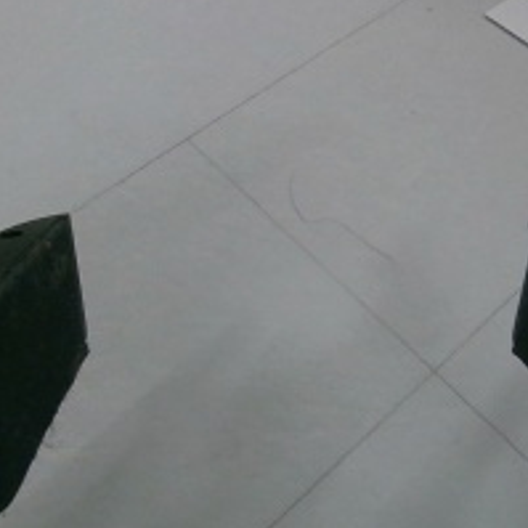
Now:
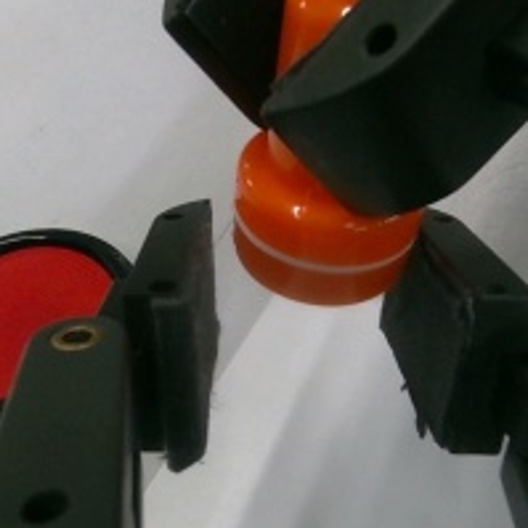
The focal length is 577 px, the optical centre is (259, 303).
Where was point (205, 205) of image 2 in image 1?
on the gripper
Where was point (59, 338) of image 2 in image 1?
on the gripper
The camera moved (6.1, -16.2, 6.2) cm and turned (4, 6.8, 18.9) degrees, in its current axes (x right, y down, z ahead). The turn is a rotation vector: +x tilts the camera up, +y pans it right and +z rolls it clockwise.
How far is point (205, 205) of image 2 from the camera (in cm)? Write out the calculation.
Match in image 1: it moves with the camera, so can't triangulate
Estimated depth ≈ 11.4 cm
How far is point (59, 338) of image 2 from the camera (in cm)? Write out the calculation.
Match in image 1: it moves with the camera, so can't triangulate
Estimated depth ≈ 7.6 cm
